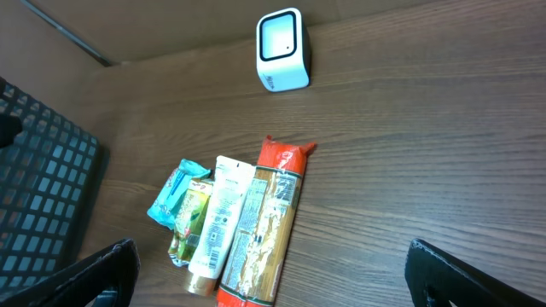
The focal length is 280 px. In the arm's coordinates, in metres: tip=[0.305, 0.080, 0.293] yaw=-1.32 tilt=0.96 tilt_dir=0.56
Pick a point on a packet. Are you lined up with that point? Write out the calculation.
Packet: at (192, 212)
Where the gripper would land if lowered straight down: (369, 280)
Offset right in the image ~ -0.254 m
Offset up in the image ~ 0.101 m
Image right, in the arm's axes = (cos(yaw), sin(yaw)) = (cos(-1.32), sin(-1.32)) = (0.248, -0.969)
Image up, in the arm's axes = (-sin(yaw), cos(yaw)) = (0.969, 0.248)
Move = offset right * image right + offset up * image up = -0.254 * (0.248, -0.969) + 0.101 * (0.969, 0.248) = (0.035, 0.271) m
Goal = tip + move = (0.305, 0.080) + (0.035, 0.271) = (0.340, 0.351) m
Distance to move = sqrt(0.035**2 + 0.271**2) = 0.273 m
Lined up (within 0.02 m)? 0.273 >= 0.02, so no
